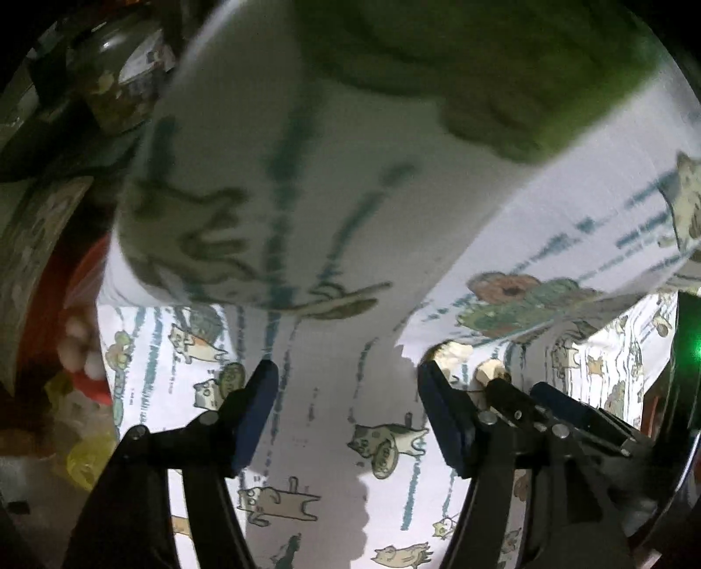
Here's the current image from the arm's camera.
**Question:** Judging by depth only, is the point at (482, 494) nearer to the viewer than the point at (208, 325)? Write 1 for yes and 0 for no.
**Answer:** 1

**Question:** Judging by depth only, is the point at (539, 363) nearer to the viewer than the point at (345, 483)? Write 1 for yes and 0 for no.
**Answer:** 0

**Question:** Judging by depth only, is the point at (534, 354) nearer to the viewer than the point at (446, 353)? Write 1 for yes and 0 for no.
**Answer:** 0

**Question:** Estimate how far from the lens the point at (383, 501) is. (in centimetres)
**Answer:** 13.6 centimeters.

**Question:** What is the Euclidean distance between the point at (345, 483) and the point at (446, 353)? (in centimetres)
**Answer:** 10.6 centimeters.

